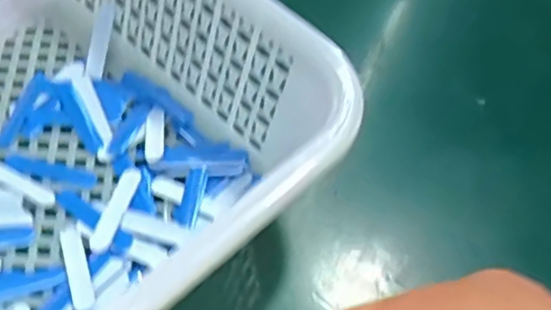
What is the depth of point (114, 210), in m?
0.311
